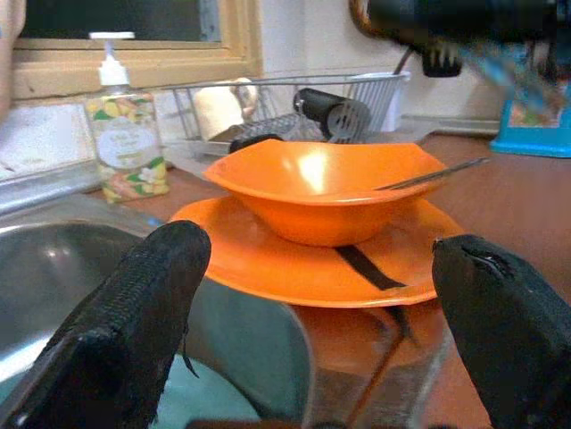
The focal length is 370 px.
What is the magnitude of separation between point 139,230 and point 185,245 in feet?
0.930

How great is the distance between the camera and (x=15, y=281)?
1.172ft

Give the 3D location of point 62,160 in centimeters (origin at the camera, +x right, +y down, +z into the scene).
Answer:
(-29.6, -7.1, 47.0)

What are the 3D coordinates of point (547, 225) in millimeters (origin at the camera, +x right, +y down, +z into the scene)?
(234, 10, 323)

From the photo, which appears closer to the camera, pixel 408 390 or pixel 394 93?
pixel 408 390

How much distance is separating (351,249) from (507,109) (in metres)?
0.464

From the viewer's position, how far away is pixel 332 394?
0.167 meters

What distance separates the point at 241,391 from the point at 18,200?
0.329 meters

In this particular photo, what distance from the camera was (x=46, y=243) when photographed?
1.192ft

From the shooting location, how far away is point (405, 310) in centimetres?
21.5

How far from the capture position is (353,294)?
8.22 inches

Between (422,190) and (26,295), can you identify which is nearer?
(422,190)

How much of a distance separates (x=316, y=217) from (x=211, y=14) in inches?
25.26

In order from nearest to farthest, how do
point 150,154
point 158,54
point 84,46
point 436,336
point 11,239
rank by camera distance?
1. point 436,336
2. point 11,239
3. point 150,154
4. point 84,46
5. point 158,54

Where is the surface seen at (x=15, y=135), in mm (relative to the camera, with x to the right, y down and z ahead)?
(-325, -94, 426)

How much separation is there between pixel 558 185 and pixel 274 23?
60.1 cm

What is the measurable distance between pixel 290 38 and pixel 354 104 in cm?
34.4

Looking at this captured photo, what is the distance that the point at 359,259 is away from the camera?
0.259 meters

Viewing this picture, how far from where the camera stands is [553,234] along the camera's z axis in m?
0.308

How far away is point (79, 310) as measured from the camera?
0.201 feet

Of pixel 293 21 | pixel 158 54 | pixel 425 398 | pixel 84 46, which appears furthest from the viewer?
pixel 293 21

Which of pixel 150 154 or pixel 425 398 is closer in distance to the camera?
pixel 425 398

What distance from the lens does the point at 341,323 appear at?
0.687 feet
